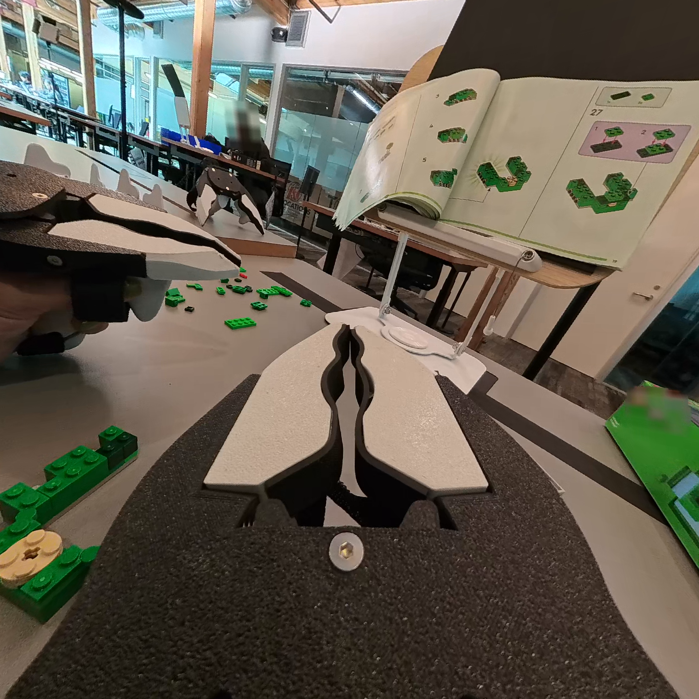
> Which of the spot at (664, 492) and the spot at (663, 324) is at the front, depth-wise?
the spot at (664, 492)
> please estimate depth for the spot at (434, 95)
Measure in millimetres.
349 millimetres
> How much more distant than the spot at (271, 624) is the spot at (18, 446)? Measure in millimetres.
110 millimetres
